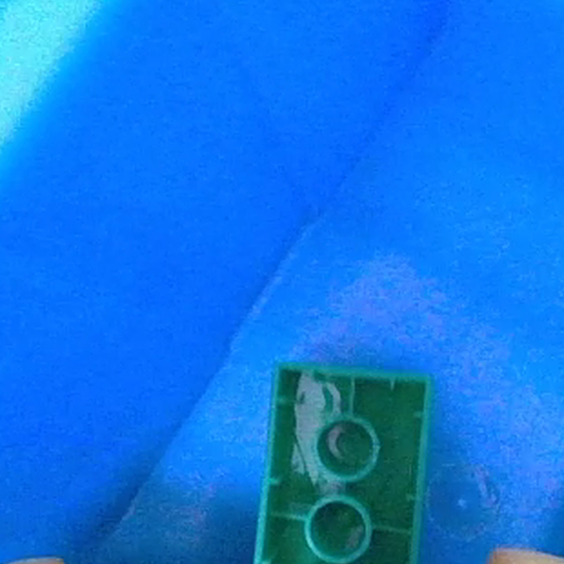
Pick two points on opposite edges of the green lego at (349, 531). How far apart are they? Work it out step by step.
Physical size ≈ 3.1 cm
Edges: (258, 522), (417, 539)
Size in pixels = √((417 - 258)² + (539 - 522)²) = 160 px
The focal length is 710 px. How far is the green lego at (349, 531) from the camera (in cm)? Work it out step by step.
Depth = focal length × physical size / size in pixels = 710 × 3.1 / 160 = 13.8 cm
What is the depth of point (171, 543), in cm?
16.7
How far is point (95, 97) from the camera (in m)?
0.073
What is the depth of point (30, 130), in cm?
6.7
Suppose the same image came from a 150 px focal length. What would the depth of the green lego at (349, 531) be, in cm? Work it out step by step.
Depth = focal length × physical size / size in pixels = 150 × 3.1 / 160 = 2.9 cm
